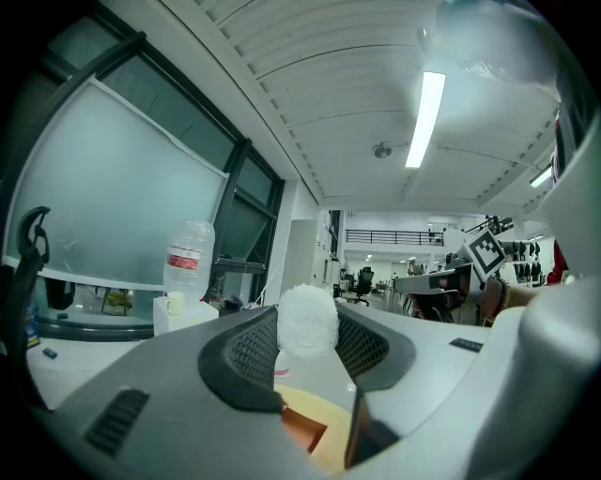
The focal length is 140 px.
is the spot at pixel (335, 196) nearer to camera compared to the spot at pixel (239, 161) No
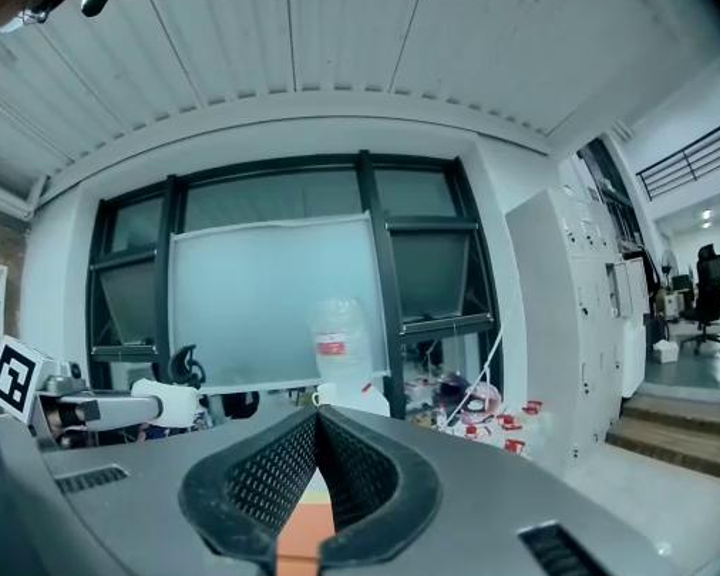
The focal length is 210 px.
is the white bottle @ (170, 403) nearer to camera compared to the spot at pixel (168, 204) Yes
